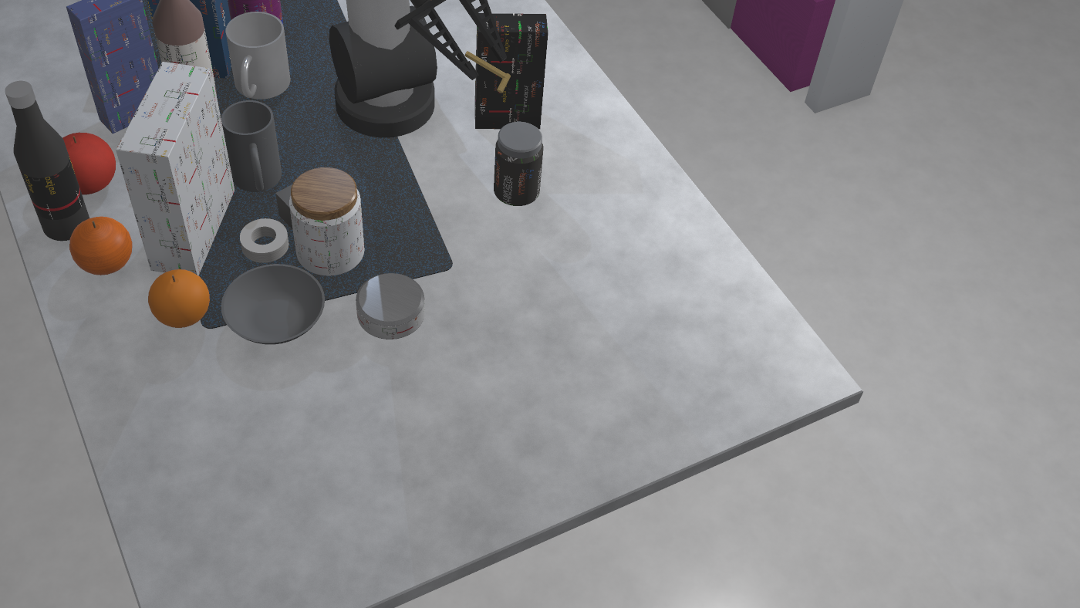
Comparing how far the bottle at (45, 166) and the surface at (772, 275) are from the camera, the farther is the surface at (772, 275).
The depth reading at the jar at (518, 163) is 5.2 feet.
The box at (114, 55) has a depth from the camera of 5.3 feet.
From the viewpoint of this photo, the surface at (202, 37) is 5.5 feet away.
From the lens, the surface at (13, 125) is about 5.6 feet away.
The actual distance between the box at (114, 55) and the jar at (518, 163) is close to 1.8 feet.
